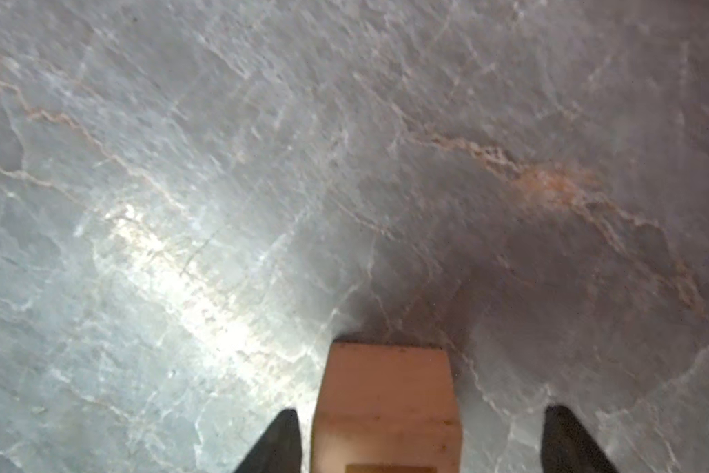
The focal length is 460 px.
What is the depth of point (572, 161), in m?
0.114
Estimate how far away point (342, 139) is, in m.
0.110
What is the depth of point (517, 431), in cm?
12.5
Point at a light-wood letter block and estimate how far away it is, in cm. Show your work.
Position in the image: (386, 434)
Endpoints: (312, 450), (459, 460)
Apparent size = √((459 - 312)² + (460 - 450)²) = 147 px
Real size ≈ 2.9 cm
Depth = focal length × real size / apparent size = 460 × 2.9 / 147 = 9.1 cm
